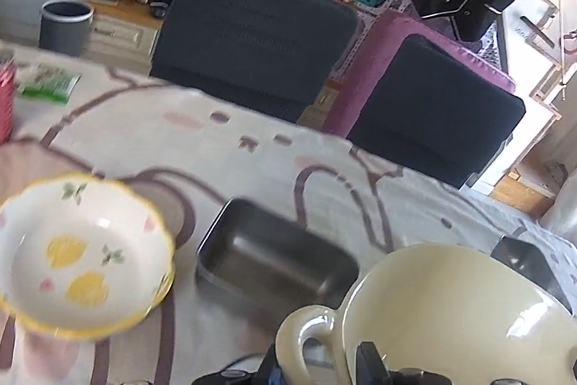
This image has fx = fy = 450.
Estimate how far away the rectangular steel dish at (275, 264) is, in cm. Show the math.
Physical size ≈ 9.8 cm
Opposite edges: (249, 316), (297, 224)
Apparent size = √((297 - 249)² + (316 - 224)²) = 104 px
Distance from the camera = focal length × physical size / apparent size = 450 × 9.8 / 104 = 42.4 cm
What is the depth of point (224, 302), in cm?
37.7
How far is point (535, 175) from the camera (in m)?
2.829
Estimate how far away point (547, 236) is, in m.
0.801
